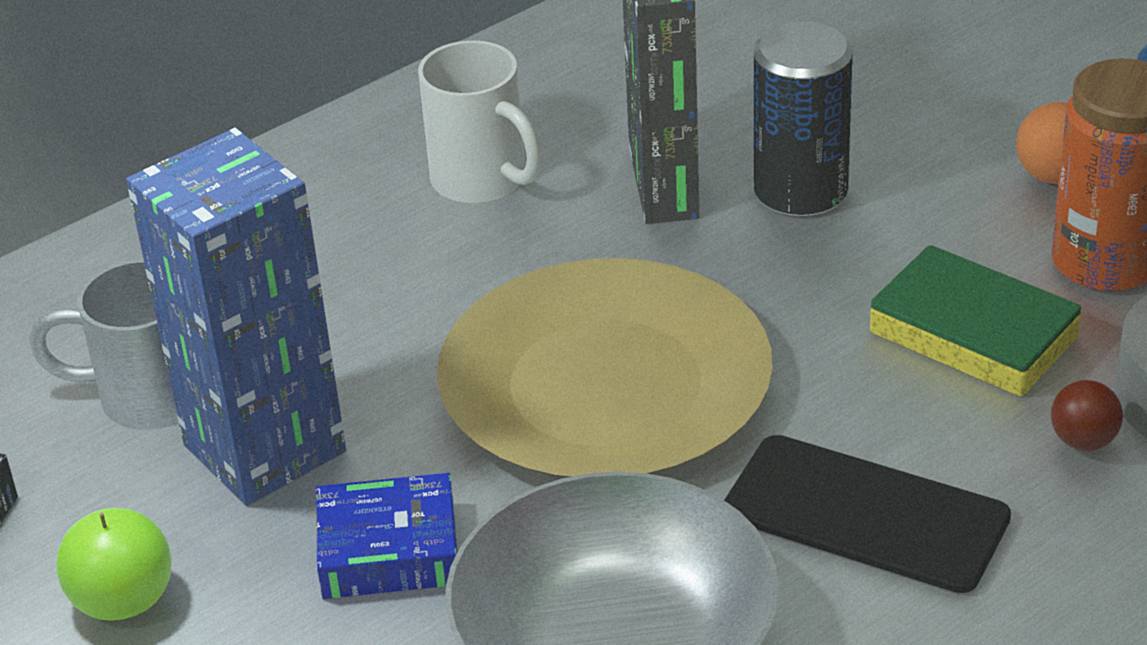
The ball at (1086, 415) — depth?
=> ~138 cm
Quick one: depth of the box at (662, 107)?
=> ~154 cm
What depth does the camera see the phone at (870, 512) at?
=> ~136 cm
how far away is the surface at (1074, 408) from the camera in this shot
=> ~138 cm
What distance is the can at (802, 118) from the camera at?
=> ~154 cm
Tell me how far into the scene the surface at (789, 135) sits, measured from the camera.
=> ~155 cm
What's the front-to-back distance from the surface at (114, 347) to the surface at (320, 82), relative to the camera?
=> ~180 cm
